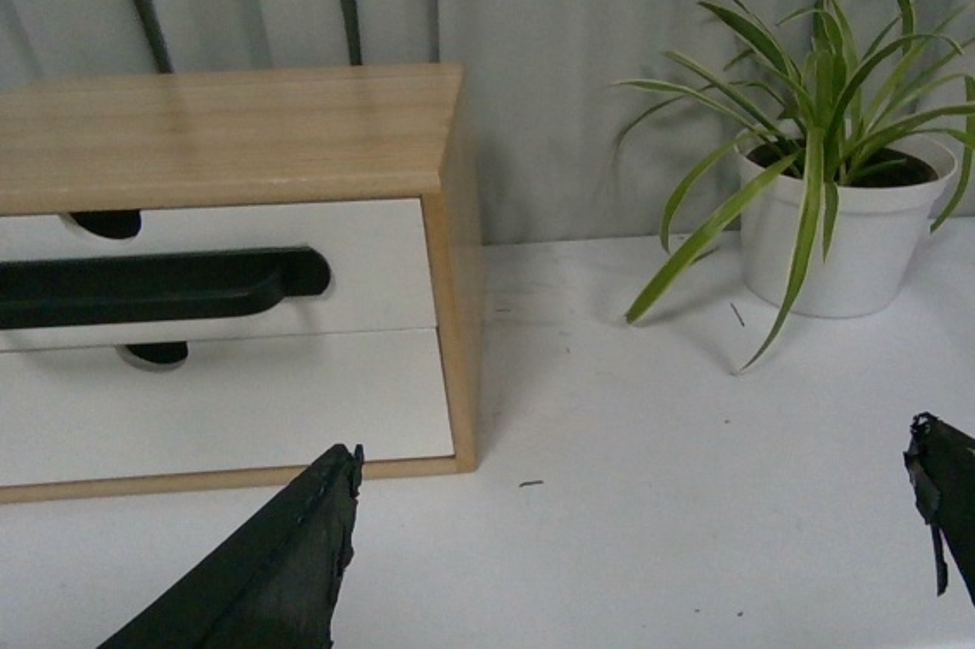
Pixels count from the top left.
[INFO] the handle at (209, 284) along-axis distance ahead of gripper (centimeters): 22.7
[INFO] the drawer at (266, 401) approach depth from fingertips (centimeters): 25.1
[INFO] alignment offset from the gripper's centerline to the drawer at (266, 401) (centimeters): left by 18.3 / down by 19.6
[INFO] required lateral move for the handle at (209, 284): left
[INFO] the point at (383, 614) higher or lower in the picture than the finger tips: lower
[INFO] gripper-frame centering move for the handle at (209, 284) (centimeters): left by 18.4 / down by 10.1
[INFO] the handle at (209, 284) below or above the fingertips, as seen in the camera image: above
